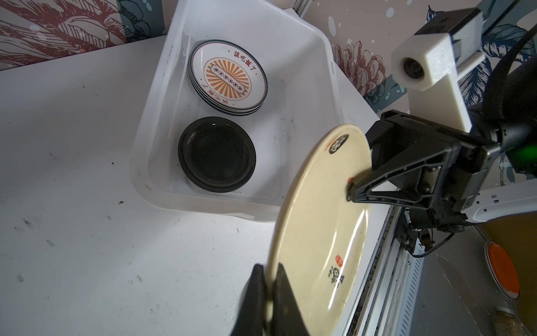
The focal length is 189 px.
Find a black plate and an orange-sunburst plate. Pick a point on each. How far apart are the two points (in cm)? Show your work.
Black plate: at (217, 154), depth ≈ 37.9 cm
Orange-sunburst plate: at (228, 77), depth ≈ 43.8 cm
Gap in the image plane ≈ 17.0 cm
Depth gap = 43.8 - 37.9 = 5.9 cm
Distance = √(gap in the image plane² + depth gap²) = √(17.0² + 5.9²) = 18.0 cm
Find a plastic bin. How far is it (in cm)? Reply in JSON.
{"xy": [290, 37], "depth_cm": 45.2}
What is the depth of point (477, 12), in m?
0.125
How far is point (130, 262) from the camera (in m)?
0.274
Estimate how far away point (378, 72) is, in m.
0.712
